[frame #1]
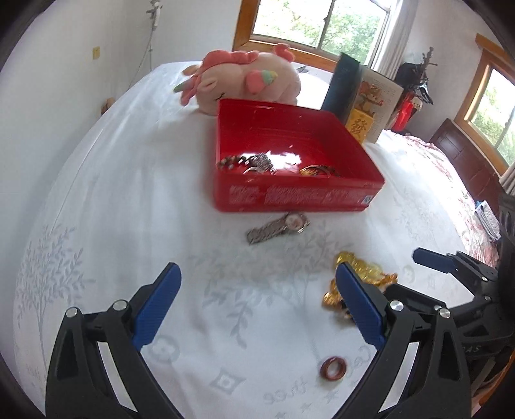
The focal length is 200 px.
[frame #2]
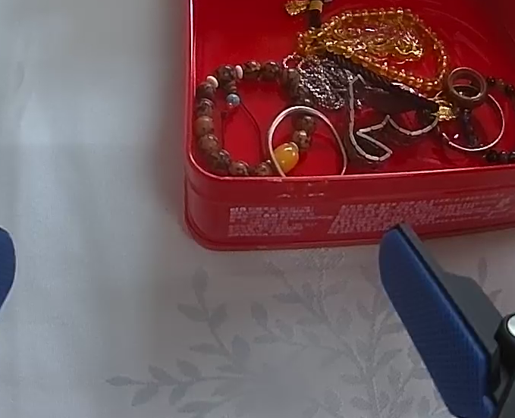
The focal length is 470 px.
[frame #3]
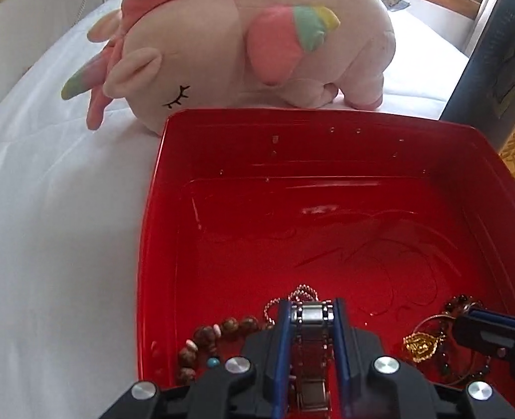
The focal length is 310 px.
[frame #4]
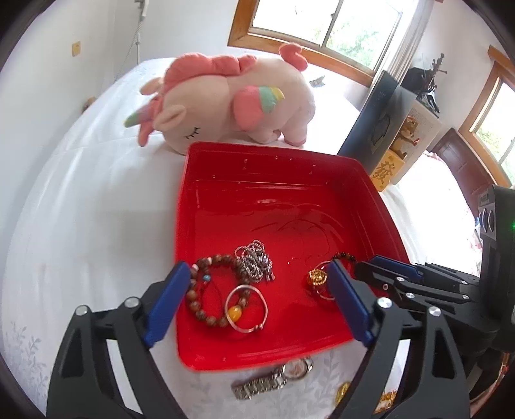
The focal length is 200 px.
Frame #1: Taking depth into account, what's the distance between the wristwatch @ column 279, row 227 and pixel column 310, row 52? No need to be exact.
81 inches
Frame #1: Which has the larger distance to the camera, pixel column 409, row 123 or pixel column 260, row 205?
Pixel column 409, row 123 is the farther one.
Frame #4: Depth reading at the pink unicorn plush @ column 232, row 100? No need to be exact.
Maybe 9 inches.
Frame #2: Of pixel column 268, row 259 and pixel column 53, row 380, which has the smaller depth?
Going with pixel column 53, row 380.
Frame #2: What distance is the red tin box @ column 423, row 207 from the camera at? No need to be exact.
About 8 inches from the camera.
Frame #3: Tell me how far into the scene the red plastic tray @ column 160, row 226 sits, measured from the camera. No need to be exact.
Looks like 6 inches.
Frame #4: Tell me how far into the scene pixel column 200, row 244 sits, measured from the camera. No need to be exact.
Pixel column 200, row 244 sits about 9 inches away.
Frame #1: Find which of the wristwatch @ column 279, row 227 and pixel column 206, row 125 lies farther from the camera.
That would be pixel column 206, row 125.
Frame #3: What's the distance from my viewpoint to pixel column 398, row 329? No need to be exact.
Looks like 7 inches.
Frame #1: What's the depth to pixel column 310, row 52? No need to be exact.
57 inches.
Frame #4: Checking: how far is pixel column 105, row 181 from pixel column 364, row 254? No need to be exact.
~16 inches
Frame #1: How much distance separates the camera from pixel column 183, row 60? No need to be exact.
49 inches.
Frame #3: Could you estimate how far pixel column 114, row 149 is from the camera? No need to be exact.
It's about 10 inches away.
